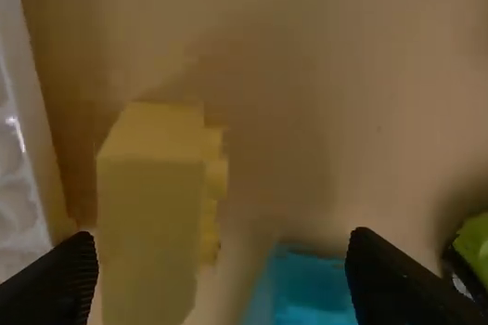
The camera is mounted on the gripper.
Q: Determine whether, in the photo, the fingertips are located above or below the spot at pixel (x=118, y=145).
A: below
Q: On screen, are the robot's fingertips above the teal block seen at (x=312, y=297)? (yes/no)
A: yes
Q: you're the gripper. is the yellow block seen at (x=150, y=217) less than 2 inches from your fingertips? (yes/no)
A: yes
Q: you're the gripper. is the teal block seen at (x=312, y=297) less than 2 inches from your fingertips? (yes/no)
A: yes
